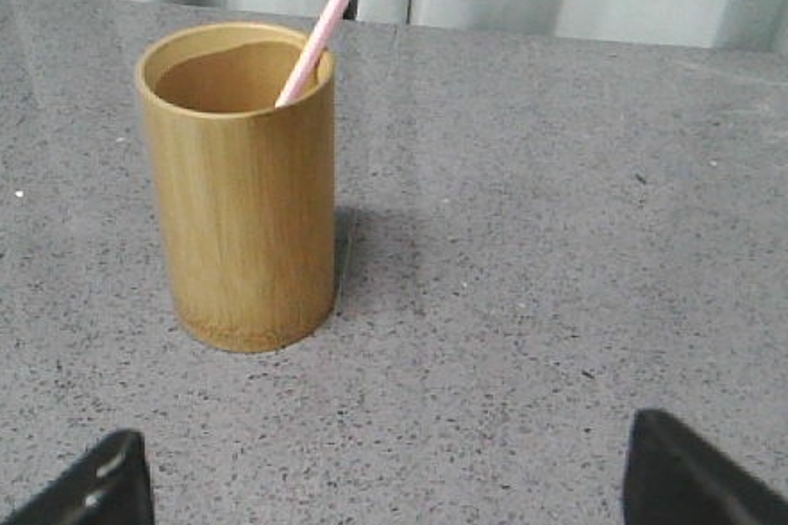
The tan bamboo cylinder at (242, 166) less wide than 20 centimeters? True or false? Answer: True.
